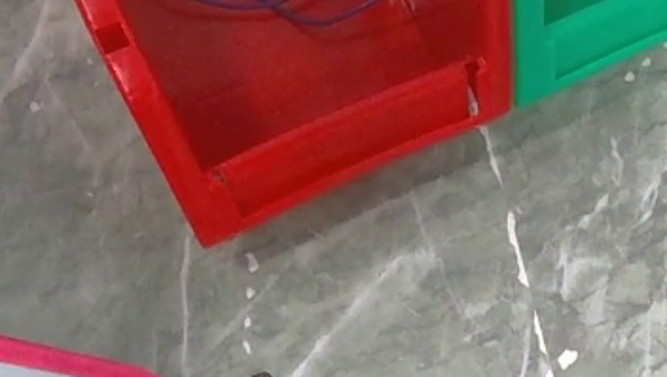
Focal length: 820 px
**Let me know the depth of the point at (245, 25). (Unit: millimetres) Answer in JSON.**
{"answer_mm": 319}

**Give the depth of the point at (559, 146) relative to the camera. (Unit: millimetres) Answer in JSON.**
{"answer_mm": 330}

**Depth of the point at (376, 338) from the viewer? (Unit: millimetres) Answer in JSON.**
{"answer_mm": 308}

**What's the camera's distance to the point at (245, 74)? (Unit: millimetres) Answer in JSON.**
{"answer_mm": 316}

